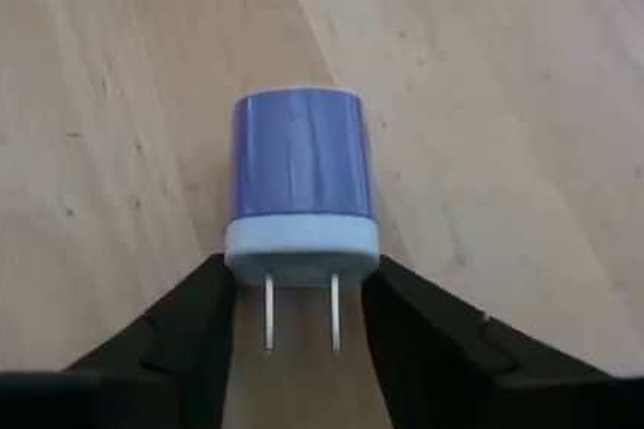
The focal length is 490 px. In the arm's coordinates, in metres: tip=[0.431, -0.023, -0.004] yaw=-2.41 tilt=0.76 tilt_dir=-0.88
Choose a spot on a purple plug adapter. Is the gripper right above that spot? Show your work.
Purple plug adapter: pixel (301, 188)
Spot straight below the gripper: (298, 271)
Error right in the picture ≈ -0.003 m
Error up in the picture ≈ 0.008 m
Picture right, in the arm's axes = (cos(yaw), sin(yaw)) = (cos(-2.41), sin(-2.41)) = (-0.744, -0.668)
Picture up, in the arm's axes = (-sin(yaw), cos(yaw)) = (0.668, -0.744)
Move = error right × picture right + error up × picture up = -0.003 × (-0.744, -0.668) + 0.008 × (0.668, -0.744) = (0.008, -0.004) m
New position = tip + move = (0.431, -0.023) + (0.008, -0.004) = (0.439, -0.027) m
Length of the move = √(0.008² + (-0.004)²) = 0.009 m
Lined up (within 0.02 m)? 0.009 < 0.02, so yes
